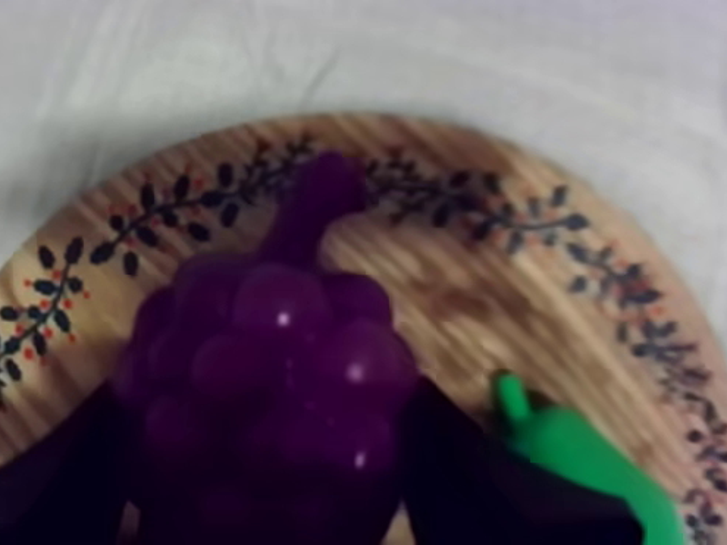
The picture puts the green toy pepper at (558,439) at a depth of 14.6 cm.
